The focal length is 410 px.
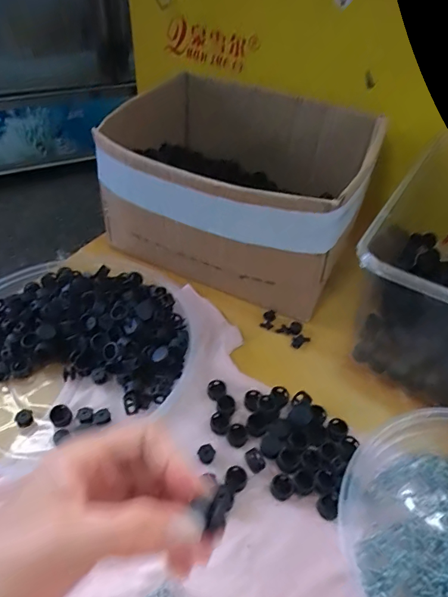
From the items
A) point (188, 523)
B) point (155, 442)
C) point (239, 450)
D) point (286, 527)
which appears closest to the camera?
point (188, 523)

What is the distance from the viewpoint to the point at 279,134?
0.548 metres

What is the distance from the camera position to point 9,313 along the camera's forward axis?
1.326ft

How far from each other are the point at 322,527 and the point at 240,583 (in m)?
0.068

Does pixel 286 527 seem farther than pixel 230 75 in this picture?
No

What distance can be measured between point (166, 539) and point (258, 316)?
0.943 ft

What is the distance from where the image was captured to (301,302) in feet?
1.399

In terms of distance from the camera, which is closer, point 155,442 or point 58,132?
point 155,442

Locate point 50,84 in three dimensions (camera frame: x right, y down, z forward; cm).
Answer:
(-56.1, -69.1, 133.6)

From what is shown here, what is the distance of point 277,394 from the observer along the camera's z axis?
0.371 metres

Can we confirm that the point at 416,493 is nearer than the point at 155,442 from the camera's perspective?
No

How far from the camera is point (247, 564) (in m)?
0.284

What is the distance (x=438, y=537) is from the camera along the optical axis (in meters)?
0.292

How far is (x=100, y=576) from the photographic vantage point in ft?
0.911

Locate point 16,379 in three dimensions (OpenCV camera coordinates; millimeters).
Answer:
(-191, 74, 382)

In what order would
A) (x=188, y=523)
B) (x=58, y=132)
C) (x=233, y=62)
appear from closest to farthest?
(x=188, y=523) < (x=233, y=62) < (x=58, y=132)

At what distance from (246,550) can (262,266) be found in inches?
9.52

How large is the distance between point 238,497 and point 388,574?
111 millimetres

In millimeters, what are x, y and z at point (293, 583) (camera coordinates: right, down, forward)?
(46, 190, 276)

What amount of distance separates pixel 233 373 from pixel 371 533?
163mm

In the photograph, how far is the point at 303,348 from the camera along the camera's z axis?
423 millimetres

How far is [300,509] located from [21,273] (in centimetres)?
34.8

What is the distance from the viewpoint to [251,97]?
52.3cm
